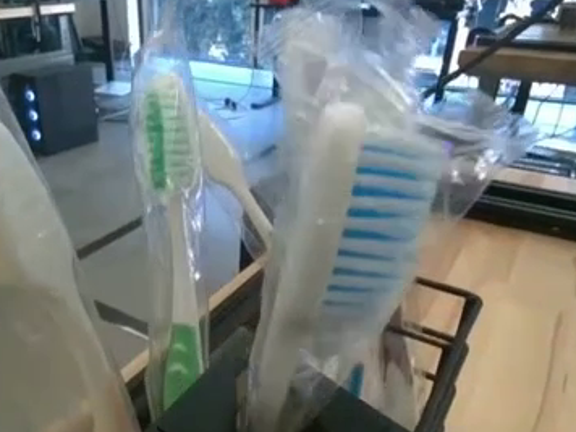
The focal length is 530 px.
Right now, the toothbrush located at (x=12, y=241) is 2.2 inches from the gripper tips.
